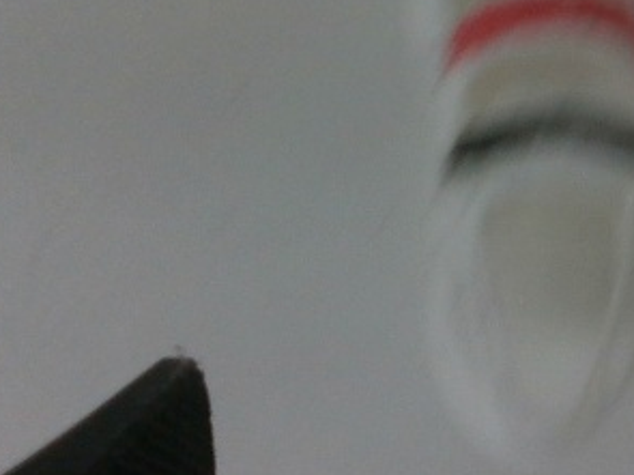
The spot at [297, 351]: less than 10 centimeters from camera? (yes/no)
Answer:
no
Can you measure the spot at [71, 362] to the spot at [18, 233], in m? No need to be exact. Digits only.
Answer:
0.03
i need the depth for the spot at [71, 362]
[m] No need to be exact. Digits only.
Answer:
0.25
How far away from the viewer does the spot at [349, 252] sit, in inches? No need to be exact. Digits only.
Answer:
9
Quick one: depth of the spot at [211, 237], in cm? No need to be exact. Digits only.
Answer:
24
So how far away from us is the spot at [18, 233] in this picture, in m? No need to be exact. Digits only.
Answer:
0.24
